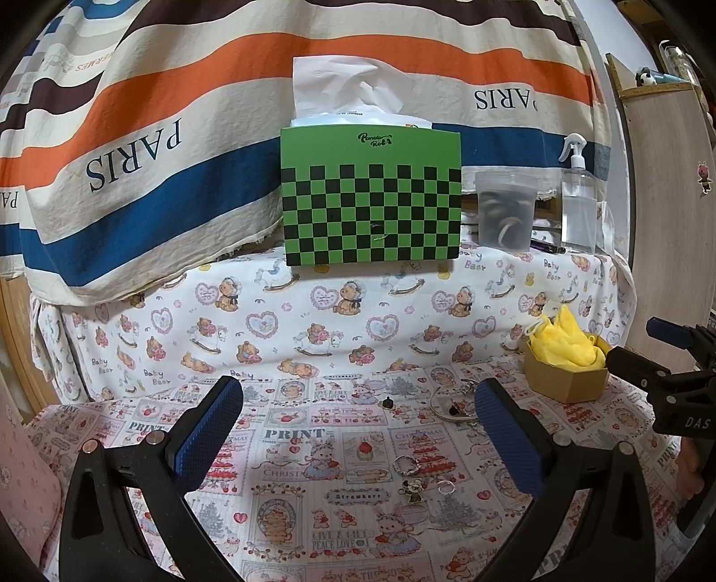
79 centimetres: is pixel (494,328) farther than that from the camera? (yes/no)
no
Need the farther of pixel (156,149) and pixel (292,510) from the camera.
pixel (156,149)
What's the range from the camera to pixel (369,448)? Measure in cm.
20.6
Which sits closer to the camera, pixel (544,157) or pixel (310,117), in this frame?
pixel (310,117)
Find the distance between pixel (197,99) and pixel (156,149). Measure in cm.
6.8
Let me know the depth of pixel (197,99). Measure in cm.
19.6
